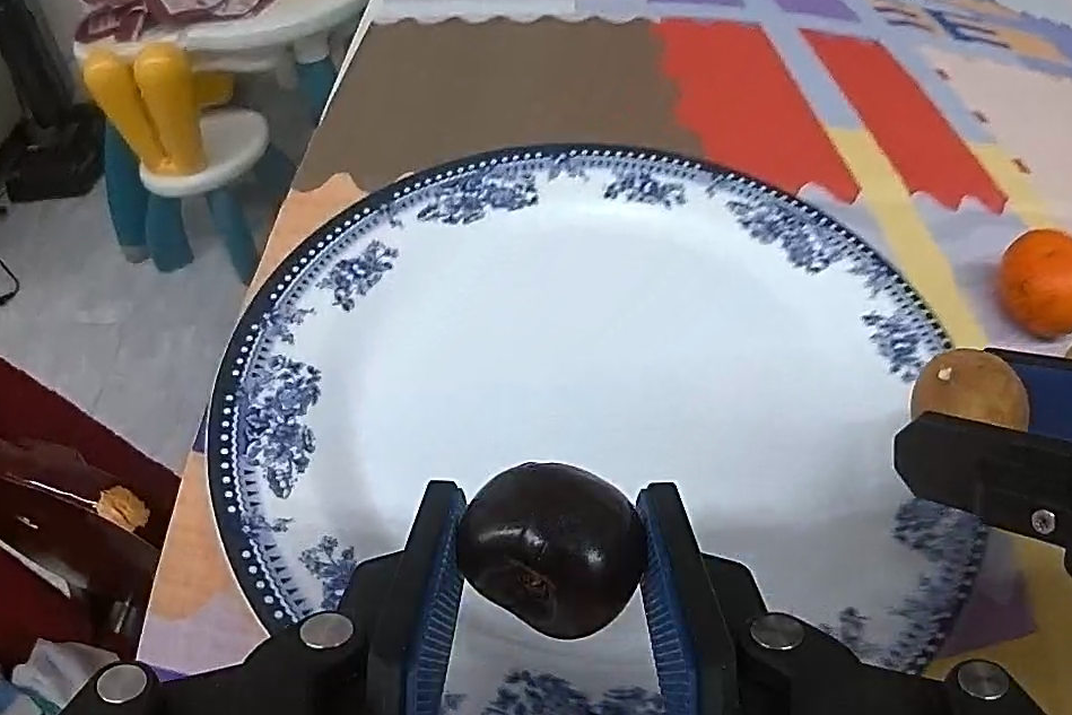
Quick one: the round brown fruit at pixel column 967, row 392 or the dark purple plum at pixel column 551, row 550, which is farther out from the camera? The round brown fruit.
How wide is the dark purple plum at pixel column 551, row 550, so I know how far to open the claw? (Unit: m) 0.029 m.
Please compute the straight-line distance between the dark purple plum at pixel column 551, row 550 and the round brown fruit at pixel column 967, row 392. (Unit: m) 0.092 m.
